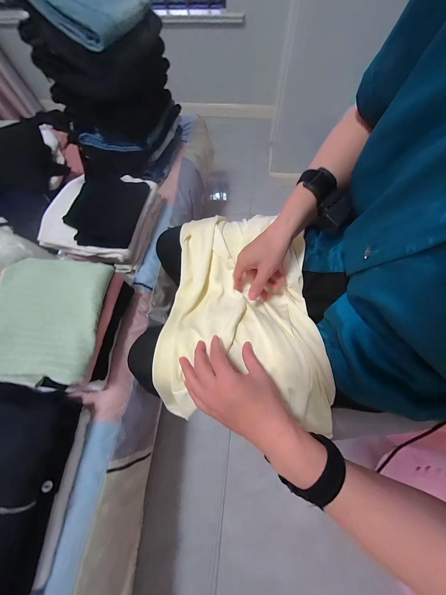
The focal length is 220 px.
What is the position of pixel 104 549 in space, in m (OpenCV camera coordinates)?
(-0.222, 0.474, 0.410)

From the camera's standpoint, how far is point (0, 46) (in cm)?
148.2

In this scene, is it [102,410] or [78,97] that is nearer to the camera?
[102,410]

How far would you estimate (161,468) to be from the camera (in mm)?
701

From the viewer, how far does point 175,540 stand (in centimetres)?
74.8

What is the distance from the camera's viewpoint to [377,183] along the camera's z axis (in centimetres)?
24.8

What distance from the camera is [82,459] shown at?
16.62 inches

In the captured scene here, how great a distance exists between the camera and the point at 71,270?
1.538ft

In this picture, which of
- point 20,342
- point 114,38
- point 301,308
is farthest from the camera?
point 114,38

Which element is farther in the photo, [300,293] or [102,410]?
[102,410]

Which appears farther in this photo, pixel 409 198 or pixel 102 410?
pixel 102 410

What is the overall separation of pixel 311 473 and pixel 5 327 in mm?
552

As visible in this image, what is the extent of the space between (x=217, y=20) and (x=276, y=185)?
0.948 metres

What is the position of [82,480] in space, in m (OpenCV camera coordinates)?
(-0.263, 0.342, 0.408)

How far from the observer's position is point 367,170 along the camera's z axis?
25.8 centimetres

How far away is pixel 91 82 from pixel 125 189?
258 millimetres

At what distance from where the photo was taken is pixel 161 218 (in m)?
0.678

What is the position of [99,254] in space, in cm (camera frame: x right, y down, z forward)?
(-31.0, -10.8, 55.0)

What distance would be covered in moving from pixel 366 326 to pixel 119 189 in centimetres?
65.9

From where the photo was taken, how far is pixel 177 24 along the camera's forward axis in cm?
122.3

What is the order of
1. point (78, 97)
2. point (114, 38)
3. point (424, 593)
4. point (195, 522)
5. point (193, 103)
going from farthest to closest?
point (193, 103), point (195, 522), point (78, 97), point (114, 38), point (424, 593)

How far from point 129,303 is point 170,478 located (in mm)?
611

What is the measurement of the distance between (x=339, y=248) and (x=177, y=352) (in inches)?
11.01
